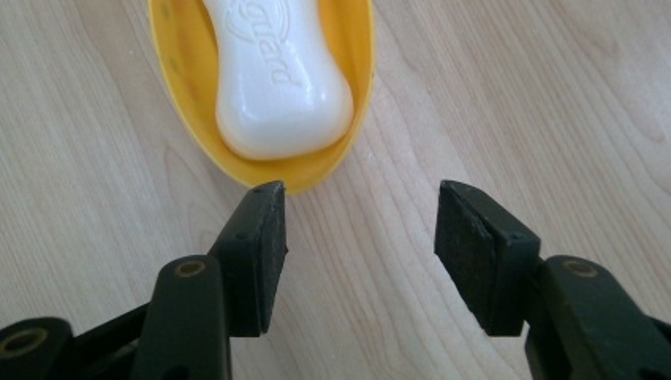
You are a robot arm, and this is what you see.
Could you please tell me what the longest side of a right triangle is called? The hypotenuse
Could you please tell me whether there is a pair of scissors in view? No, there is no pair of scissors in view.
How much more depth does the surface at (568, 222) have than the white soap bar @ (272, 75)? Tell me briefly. About 0.053 m.
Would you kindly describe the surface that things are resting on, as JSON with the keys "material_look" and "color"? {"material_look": "wood grain", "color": "light beige"}
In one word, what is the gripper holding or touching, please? Nothing
